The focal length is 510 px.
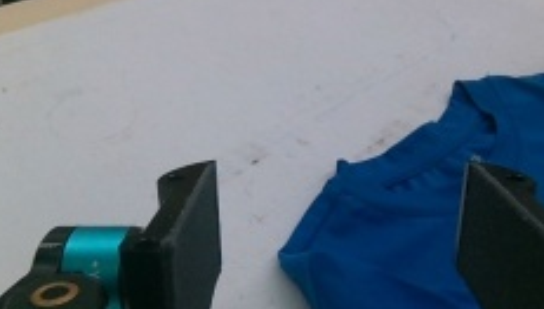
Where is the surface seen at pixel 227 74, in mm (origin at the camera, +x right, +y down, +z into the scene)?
(-29, -52, 345)

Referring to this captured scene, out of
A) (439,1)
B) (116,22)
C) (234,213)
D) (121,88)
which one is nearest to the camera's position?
(234,213)

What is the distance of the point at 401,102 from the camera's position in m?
0.332

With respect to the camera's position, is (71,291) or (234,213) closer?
(71,291)

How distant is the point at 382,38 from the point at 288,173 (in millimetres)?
170

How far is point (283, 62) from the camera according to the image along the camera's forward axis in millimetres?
360

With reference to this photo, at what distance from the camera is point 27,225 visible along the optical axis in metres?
0.241

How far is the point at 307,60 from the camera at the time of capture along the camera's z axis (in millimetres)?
364

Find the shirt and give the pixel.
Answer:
(396, 270)

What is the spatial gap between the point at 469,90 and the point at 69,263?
0.301 m

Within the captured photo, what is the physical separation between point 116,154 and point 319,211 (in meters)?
0.115

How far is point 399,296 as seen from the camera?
0.204 meters

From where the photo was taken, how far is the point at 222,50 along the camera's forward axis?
0.367m

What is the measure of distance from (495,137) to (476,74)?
0.081 metres

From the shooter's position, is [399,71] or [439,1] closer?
[399,71]

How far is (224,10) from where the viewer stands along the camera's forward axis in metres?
0.413

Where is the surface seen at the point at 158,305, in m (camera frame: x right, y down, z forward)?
(-0.016, 0.022, 0.074)

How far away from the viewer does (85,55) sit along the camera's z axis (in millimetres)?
354
